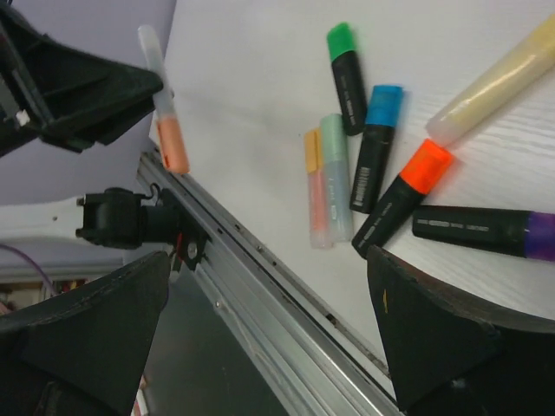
Can you see if the purple cap @ (540, 231) is left of the fingertips?
1. Yes
2. No
2
I want to know how far the purple cap @ (540, 231) is from the camera.
1. 0.349m
2. 0.183m
2
How far is the orange cap @ (427, 166) from the end of the gripper fingers?
1. 0.150m
2. 0.101m
3. 0.067m
1
Estimate how much forward motion is left before the fingertips come level with the pink pen cap @ (321, 240).
1. 0.107m
2. 0.230m
1
